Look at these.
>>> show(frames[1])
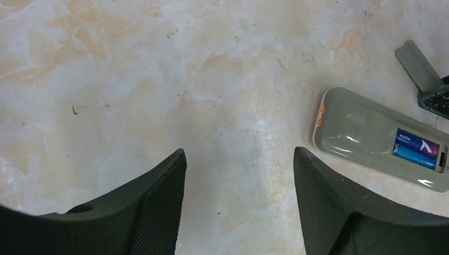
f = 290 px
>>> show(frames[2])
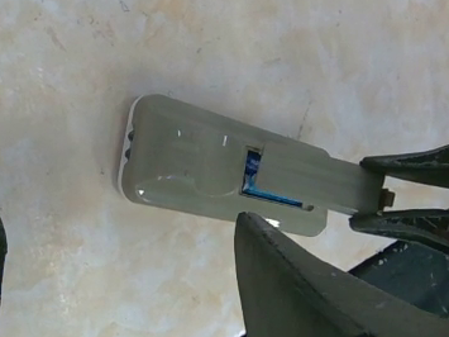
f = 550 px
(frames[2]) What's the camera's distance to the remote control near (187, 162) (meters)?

0.243m

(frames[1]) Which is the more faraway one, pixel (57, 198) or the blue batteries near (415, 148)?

the blue batteries near (415, 148)

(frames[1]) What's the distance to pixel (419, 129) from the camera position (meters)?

0.218m

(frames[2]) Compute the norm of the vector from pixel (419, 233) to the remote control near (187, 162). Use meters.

0.096m

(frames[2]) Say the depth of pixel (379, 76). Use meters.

0.379m

